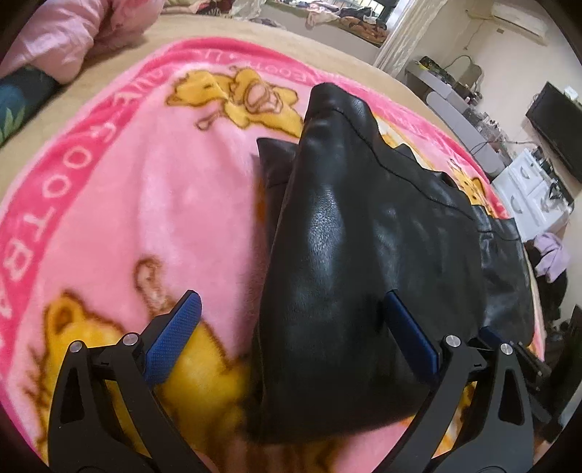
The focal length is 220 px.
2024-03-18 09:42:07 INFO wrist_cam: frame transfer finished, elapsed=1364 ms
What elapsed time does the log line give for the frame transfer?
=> The log gives an elapsed time of 1364 ms.
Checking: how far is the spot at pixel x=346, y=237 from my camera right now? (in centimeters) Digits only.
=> 11.7
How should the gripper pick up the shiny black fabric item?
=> Pinch a fold and lift gently.
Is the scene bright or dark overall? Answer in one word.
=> Bright
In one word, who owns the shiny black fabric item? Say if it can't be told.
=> Unknown
